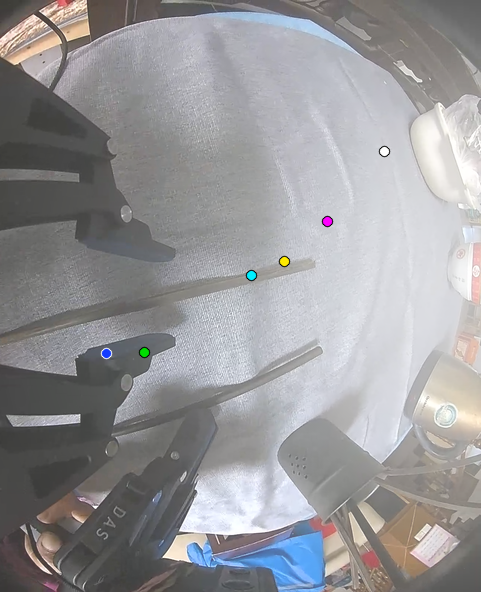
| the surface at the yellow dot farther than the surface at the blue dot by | 101 mm |
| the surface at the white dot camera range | 197 mm |
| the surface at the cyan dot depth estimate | 167 mm |
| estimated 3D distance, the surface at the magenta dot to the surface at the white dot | 167 mm |
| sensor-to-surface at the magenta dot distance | 182 mm |
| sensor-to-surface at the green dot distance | 90 mm |
